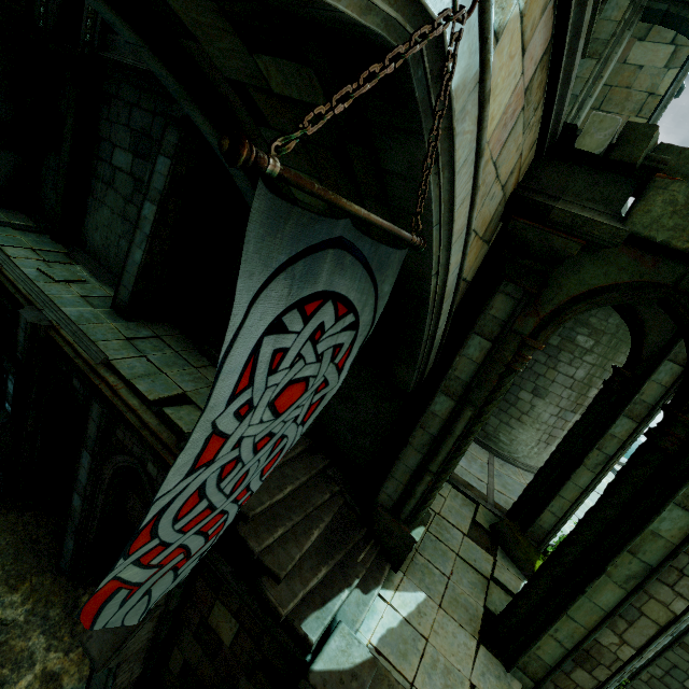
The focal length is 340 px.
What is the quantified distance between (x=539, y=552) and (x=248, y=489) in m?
9.45

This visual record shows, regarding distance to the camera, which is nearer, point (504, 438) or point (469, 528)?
point (469, 528)

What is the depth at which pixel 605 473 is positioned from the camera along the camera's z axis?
845cm

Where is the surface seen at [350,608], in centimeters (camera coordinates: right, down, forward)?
(10, 439, 572)

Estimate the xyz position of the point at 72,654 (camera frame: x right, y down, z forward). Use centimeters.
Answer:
(-592, 674, 750)

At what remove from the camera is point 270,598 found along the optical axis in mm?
5094

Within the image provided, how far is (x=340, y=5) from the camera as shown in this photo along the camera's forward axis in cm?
138

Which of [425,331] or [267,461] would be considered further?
[425,331]

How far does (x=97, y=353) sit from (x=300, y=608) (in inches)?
249

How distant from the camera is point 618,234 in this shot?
4.62 m

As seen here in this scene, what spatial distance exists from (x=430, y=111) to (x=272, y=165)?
4.60ft

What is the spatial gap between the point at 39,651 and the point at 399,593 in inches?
306

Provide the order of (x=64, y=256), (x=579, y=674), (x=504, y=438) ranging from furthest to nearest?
(x=504, y=438), (x=64, y=256), (x=579, y=674)

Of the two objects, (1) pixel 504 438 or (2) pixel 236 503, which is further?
(1) pixel 504 438

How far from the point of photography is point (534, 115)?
4168 mm

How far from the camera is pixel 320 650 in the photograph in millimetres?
4953

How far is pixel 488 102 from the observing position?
98.3 inches

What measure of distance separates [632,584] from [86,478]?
392 inches

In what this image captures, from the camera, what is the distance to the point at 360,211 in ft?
6.77

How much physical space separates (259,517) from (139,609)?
220cm

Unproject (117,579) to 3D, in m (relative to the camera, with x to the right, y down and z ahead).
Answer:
(-1.86, 1.93, 2.83)

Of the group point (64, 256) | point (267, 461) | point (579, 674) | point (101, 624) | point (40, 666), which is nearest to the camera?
point (267, 461)

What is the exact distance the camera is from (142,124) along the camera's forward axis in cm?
962
